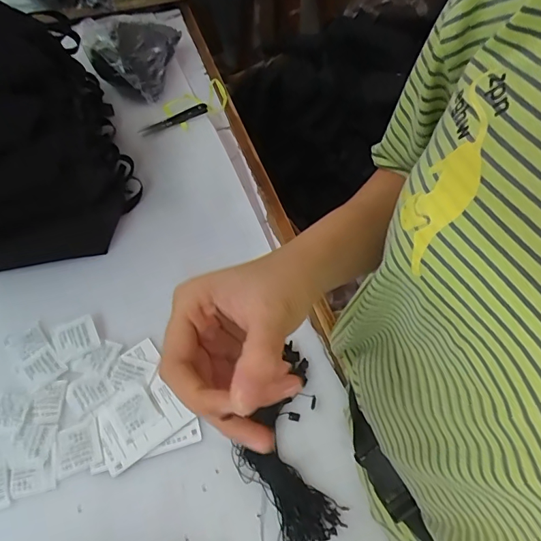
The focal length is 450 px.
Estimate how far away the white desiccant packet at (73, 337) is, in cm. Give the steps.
Opposite edges: (54, 349), (97, 331)
True size ≈ 4.6 cm
Apparent size = sqrt((97 - 54)^2 + (349 - 331)^2) = 47 px
Distance from the camera = focal length * true size / apparent size = 450 * 4.6 / 47 = 44.0 cm
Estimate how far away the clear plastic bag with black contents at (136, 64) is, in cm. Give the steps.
Opposite edges: (81, 36), (181, 36)
True size ≈ 14.7 cm
Apparent size = 181 - 81 = 100 px
Distance from the camera = focal length * true size / apparent size = 450 * 14.7 / 100 = 66.2 cm
